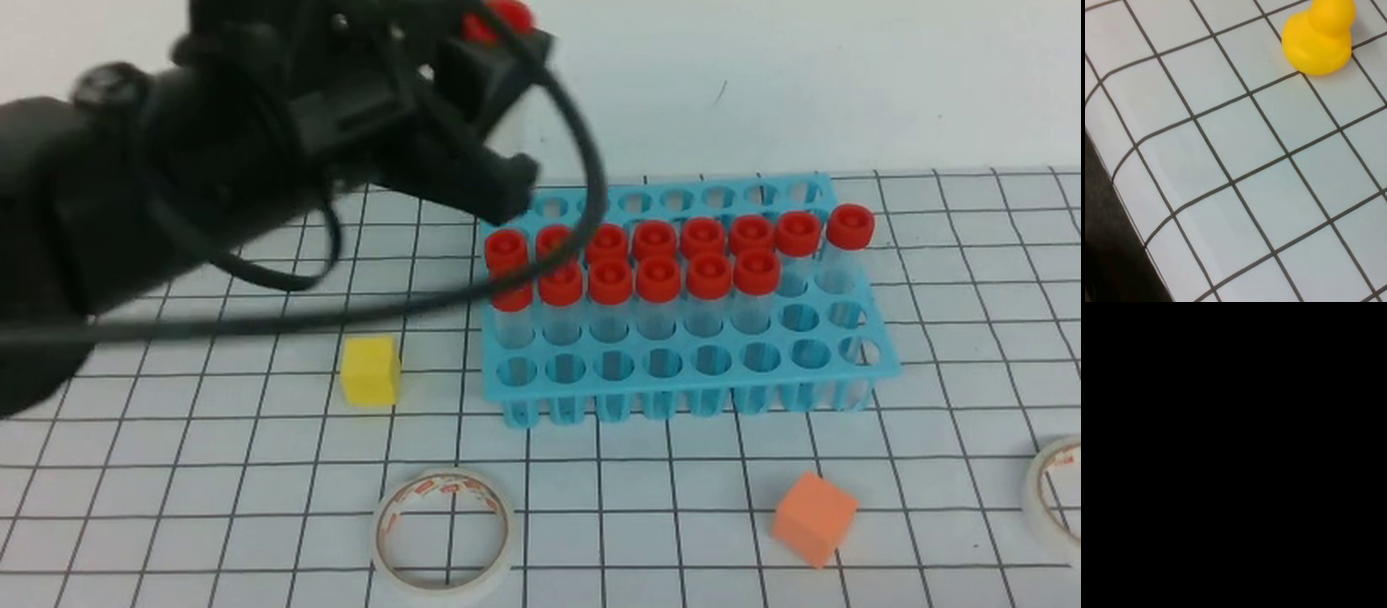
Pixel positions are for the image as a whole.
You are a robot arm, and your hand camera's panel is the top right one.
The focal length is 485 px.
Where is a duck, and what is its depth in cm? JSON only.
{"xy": [1319, 29], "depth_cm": 30.4}
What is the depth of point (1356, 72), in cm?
32.6
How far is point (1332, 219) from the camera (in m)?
0.28
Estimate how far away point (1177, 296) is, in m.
0.27
